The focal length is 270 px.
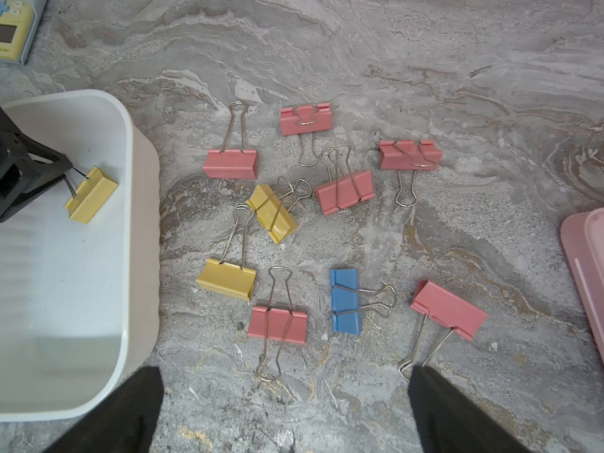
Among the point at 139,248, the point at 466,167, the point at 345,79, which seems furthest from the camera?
the point at 345,79

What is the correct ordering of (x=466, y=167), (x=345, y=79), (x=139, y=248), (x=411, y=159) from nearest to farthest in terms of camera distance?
(x=139, y=248)
(x=411, y=159)
(x=466, y=167)
(x=345, y=79)

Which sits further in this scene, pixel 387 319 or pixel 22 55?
pixel 22 55

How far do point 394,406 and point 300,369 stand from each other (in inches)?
3.34

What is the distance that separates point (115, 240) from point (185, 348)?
12.6 cm

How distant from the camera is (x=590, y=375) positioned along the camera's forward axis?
0.238m

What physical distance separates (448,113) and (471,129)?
26mm

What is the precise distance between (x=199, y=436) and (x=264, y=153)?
256mm

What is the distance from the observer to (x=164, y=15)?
0.314 meters

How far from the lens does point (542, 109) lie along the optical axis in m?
0.275

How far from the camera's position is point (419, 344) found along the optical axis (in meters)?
0.248

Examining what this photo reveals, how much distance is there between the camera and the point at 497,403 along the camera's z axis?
0.238 metres

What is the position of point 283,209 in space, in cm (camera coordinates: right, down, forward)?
(-1.9, -1.5, 25.9)

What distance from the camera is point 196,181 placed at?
0.280 m

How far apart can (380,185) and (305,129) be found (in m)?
0.091

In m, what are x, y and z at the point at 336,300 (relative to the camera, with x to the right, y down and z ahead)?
(0.030, 0.062, 0.247)

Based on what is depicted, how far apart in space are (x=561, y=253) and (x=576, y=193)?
0.055 metres

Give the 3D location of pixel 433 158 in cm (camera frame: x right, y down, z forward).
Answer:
(11.8, -5.7, 25.2)

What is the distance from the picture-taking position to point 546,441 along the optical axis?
232mm

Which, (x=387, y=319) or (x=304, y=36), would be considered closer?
(x=387, y=319)

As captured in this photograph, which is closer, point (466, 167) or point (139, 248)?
point (139, 248)

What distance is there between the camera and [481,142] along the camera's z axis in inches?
10.73

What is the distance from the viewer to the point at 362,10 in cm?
30.1
